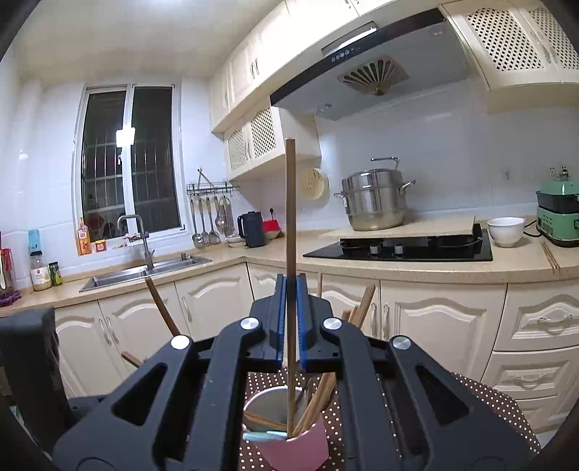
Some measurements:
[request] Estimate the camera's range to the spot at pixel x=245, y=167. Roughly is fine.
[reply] Approx. 158 cm
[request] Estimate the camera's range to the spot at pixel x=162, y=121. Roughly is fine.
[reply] Approx. 152 cm
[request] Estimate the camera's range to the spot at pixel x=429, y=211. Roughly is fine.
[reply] Approx. 98 cm
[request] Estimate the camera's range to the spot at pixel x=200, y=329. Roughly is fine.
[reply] Approx. 102 cm
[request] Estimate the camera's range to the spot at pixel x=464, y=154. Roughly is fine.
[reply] Approx. 78 cm
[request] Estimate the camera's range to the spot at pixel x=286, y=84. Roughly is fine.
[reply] Approx. 89 cm
